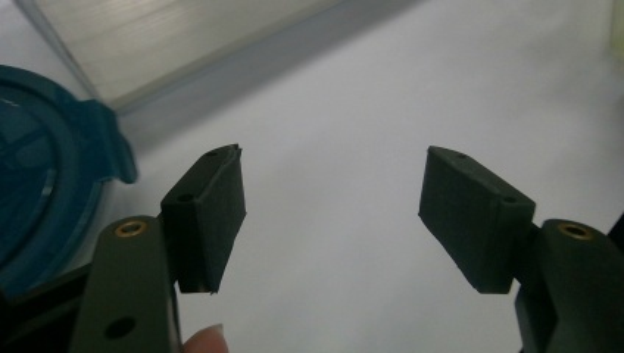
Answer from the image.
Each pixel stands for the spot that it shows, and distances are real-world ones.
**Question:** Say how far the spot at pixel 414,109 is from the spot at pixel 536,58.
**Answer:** 15.8 centimetres

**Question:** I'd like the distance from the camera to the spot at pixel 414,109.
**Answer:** 27.2 centimetres

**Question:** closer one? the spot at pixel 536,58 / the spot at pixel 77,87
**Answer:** the spot at pixel 77,87

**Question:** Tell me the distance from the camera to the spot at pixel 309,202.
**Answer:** 22.5 centimetres

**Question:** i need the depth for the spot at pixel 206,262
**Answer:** 7.9 centimetres

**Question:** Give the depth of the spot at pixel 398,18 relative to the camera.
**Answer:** 32.0 centimetres

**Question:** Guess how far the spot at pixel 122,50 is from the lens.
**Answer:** 25.0 centimetres

